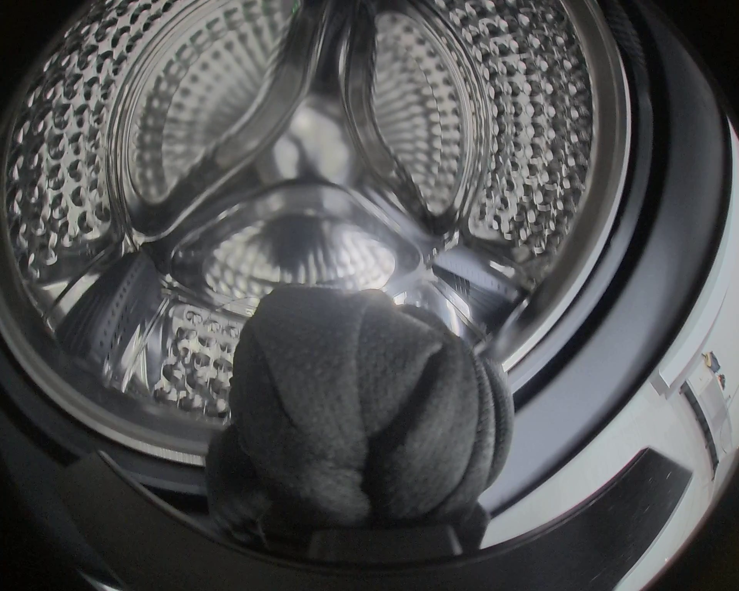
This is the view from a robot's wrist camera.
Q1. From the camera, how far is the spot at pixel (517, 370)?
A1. Around 4.8in

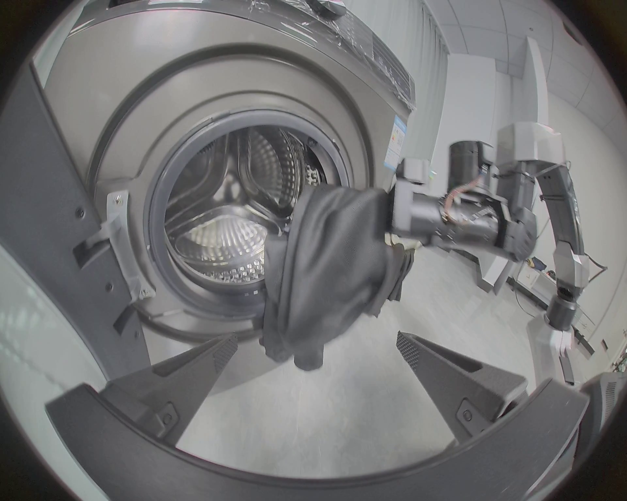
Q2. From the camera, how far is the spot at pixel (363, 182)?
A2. Around 13.3in

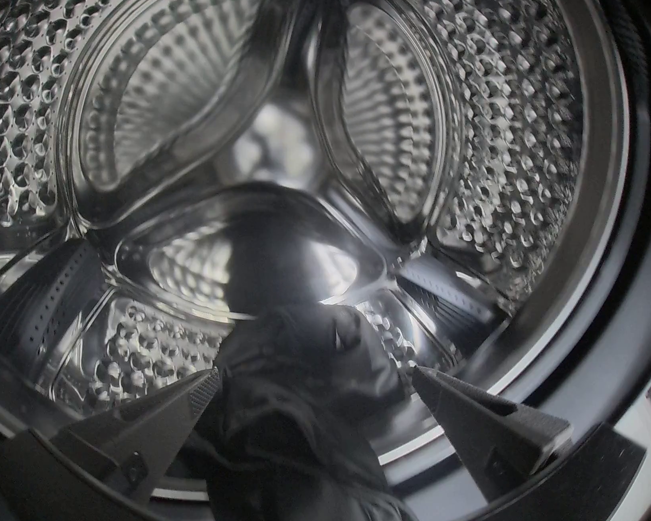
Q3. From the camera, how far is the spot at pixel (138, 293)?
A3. Around 8.2in

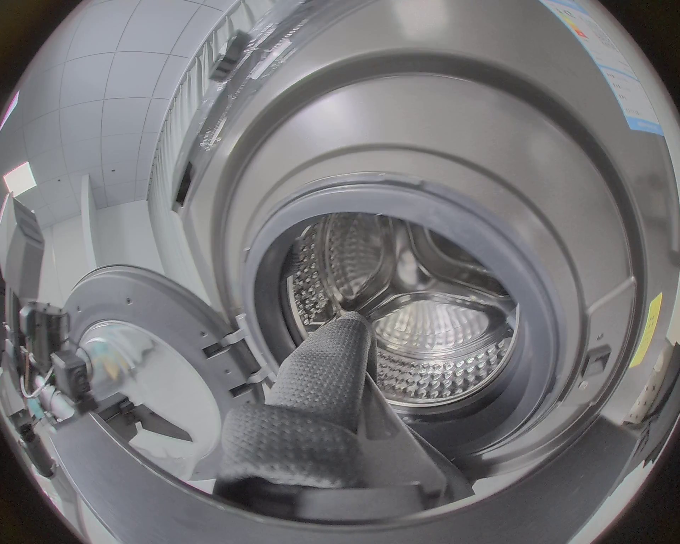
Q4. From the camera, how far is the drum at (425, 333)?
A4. Around 17.0in

